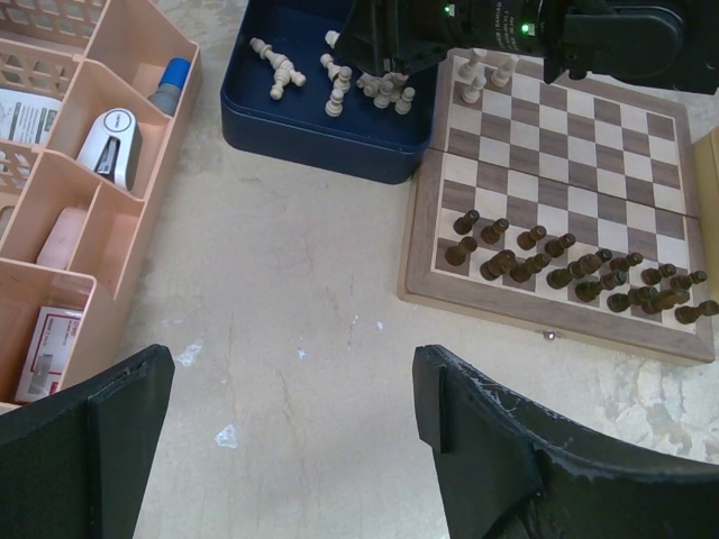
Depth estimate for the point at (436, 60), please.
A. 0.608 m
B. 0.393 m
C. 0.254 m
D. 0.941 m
B.
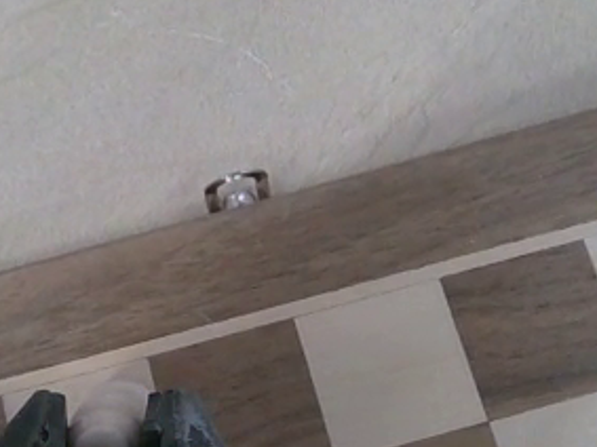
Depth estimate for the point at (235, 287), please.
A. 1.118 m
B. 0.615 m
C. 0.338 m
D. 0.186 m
D.
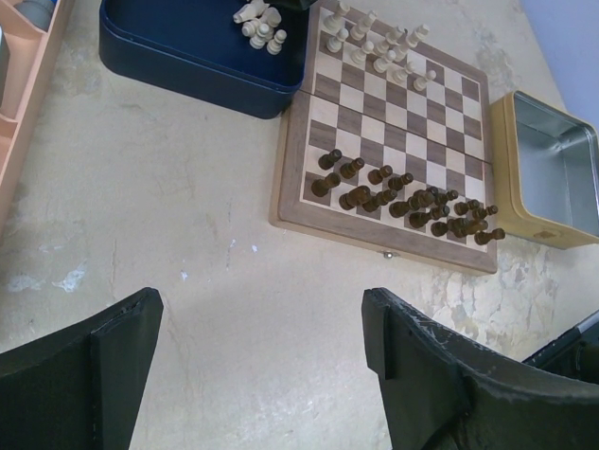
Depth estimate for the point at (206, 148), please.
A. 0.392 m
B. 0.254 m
A.
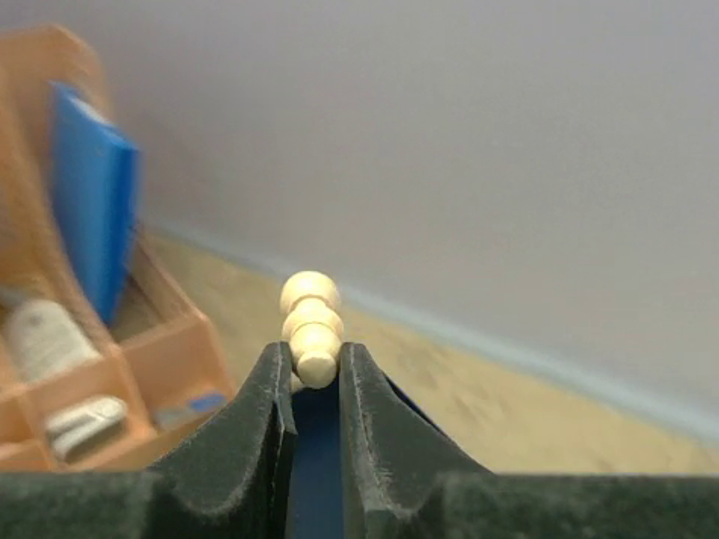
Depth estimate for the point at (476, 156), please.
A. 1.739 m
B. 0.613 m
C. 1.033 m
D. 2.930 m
B.
